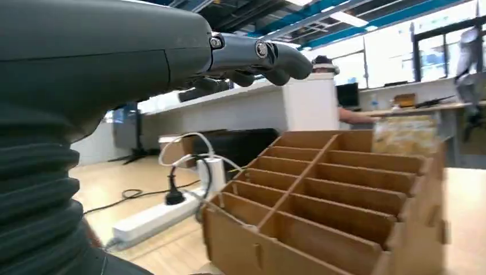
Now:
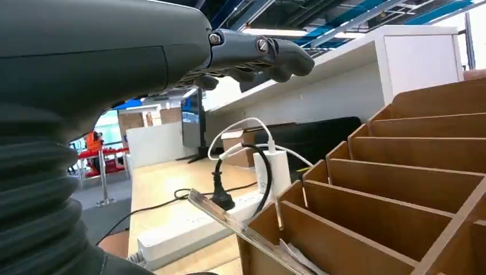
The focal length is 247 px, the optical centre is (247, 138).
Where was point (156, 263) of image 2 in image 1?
[132, 242]
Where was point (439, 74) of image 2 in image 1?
[322, 105]
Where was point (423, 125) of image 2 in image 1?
[291, 151]
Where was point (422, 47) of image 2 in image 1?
[311, 88]
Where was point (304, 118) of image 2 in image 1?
[234, 126]
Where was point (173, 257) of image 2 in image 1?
[144, 237]
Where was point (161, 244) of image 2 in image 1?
[136, 228]
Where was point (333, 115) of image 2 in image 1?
[257, 125]
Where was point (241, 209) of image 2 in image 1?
[190, 201]
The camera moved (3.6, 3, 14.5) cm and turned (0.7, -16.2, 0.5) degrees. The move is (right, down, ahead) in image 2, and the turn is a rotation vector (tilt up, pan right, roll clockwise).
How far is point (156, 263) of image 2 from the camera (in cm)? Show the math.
Match in image 1: (132, 242)
Lens distortion: small
Corrected for the turn = (132, 242) rotated by (-0.7, 16.2, -0.5) degrees = (209, 237)
Disparity in x = 209 - 156 = 53 px
Pixels from centre = 209 - 247 = -38 px
Depth = (focal length * move right - pixels from centre * move ahead) / disparity = (247 * 3.6 - (-38) * 14.5) / 53 = (889.2 - (-551)) / 53 = 1440.2 / 53 = 27.2 cm
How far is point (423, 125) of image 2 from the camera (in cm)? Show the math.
Match in image 1: (291, 151)
Lens distortion: small
Corrected for the turn = (291, 151) rotated by (-0.7, 16.2, -0.5) degrees = (369, 155)
Disparity in x = 369 - 423 = -54 px
Pixels from centre = 369 - 247 = 122 px
Depth = (focal length * move right - pixels from centre * move ahead) / disparity = (247 * 3.6 - 122 * 14.5) / (-54) = (889.2 - 1769) / (-54) = -879.8 / (-54) = 16.3 cm
